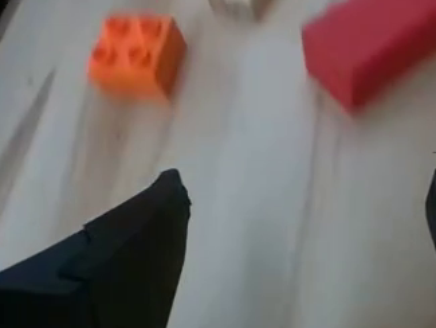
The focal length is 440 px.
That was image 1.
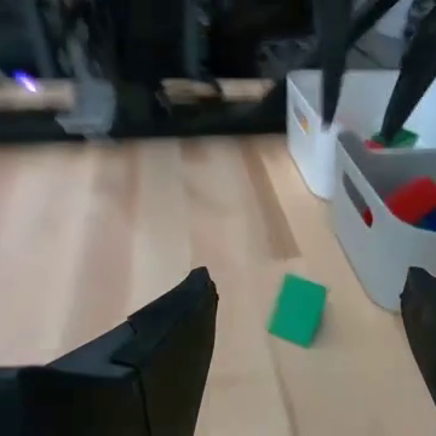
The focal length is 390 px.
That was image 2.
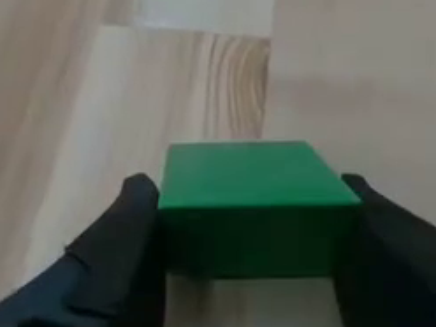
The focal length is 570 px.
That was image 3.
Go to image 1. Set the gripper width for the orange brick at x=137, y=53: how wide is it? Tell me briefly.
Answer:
Approximately 0.04 m.
